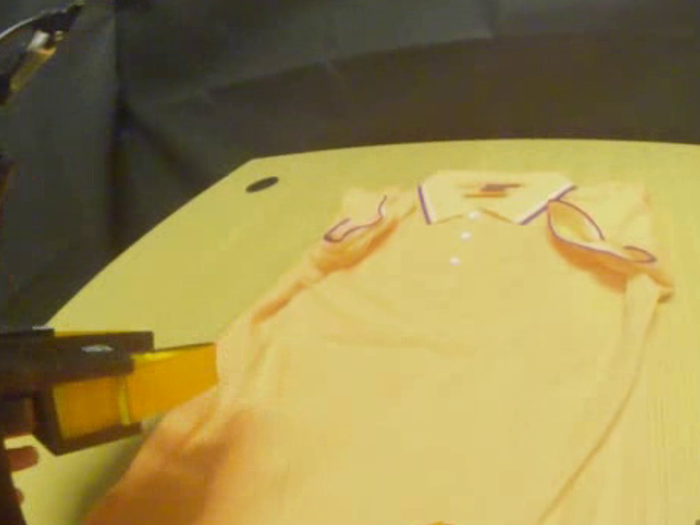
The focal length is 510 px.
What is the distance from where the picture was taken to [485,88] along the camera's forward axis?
27.75 inches

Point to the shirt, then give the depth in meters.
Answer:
(452,372), 0.311 meters

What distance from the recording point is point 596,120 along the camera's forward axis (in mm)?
639

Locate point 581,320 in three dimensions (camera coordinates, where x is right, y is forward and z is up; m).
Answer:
(0.162, 0.316, -0.046)

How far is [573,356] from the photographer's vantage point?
0.288 metres

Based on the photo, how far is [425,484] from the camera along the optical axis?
0.242m

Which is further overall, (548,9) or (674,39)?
(548,9)

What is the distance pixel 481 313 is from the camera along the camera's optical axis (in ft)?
1.163

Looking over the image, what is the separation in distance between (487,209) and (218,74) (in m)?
0.748

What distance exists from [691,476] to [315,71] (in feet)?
2.866

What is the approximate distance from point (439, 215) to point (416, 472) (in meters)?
0.325

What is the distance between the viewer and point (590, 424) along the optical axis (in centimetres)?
23.7

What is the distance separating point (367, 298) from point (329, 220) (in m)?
0.205

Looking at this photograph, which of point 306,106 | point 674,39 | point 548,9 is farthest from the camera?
point 306,106

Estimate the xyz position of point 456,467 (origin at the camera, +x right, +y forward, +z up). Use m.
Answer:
(0.052, 0.245, -0.127)

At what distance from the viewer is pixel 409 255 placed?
0.458 metres

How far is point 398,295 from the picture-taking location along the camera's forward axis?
0.406m

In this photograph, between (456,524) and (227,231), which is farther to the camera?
(227,231)
